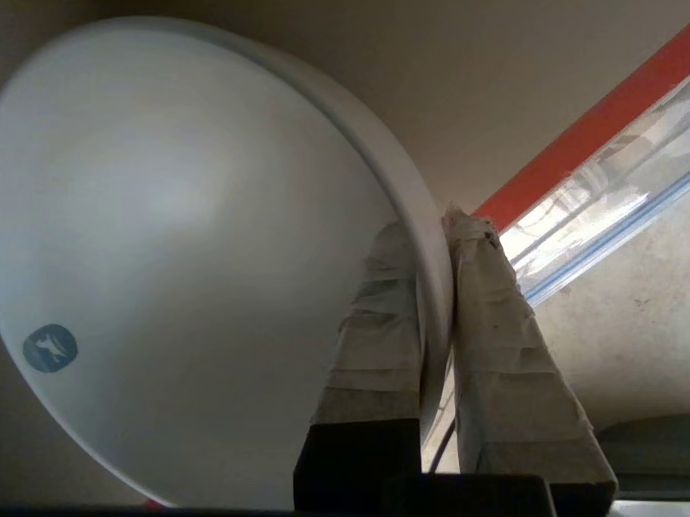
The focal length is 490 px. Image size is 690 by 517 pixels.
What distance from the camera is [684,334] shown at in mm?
562

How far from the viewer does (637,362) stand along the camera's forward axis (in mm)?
595

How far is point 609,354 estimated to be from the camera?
607mm

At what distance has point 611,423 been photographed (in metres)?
0.628

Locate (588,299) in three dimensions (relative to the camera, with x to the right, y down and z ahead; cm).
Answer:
(31.2, 5.2, 59.7)

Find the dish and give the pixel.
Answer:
(170, 232)

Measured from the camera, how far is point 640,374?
59.8 cm

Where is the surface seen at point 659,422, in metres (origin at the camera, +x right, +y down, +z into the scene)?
(0.372, 0.194, 0.544)

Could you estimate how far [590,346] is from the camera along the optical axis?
61.4 cm

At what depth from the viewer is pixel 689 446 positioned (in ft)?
1.479

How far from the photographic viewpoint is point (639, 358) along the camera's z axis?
23.35 inches
